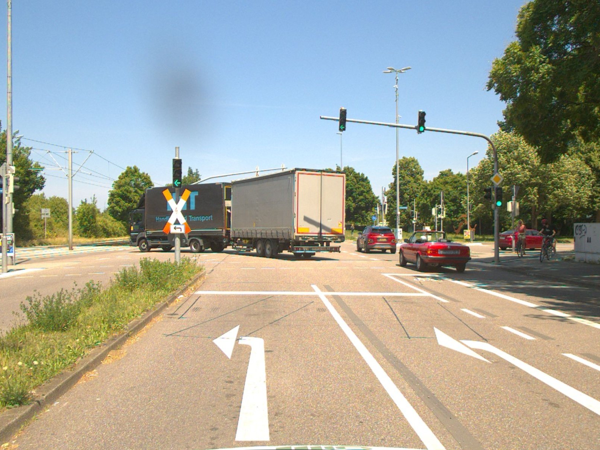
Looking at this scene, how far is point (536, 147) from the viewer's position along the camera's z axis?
24225 millimetres

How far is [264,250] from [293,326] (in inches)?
784

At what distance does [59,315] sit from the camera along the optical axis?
7.89 m

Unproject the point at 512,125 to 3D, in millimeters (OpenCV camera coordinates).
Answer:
(8869, -3980, 25438)

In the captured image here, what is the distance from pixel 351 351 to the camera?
7383 mm

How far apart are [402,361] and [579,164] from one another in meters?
62.2

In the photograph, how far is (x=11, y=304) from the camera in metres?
11.7

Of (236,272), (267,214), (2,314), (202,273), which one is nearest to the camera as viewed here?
(2,314)

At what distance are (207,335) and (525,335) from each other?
177 inches

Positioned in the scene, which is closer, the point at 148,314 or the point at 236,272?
the point at 148,314

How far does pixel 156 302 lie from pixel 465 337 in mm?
5315

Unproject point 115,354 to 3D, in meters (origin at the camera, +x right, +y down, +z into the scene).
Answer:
(-2.12, 1.42, 6.93)

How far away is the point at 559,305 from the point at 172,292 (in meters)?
7.73

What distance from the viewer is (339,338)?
27.2 feet

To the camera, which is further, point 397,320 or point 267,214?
point 267,214

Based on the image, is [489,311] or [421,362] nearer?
[421,362]

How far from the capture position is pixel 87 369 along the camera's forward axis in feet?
19.7

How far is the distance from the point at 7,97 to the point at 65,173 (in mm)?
21890

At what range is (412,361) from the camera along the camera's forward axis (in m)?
6.85

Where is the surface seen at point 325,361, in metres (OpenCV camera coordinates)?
(0.29, 1.48, 6.90)

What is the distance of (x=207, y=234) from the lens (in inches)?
1342

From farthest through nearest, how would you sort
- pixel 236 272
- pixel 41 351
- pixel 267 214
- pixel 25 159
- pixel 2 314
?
pixel 25 159, pixel 267 214, pixel 236 272, pixel 2 314, pixel 41 351

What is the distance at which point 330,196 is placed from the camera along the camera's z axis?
26.4m
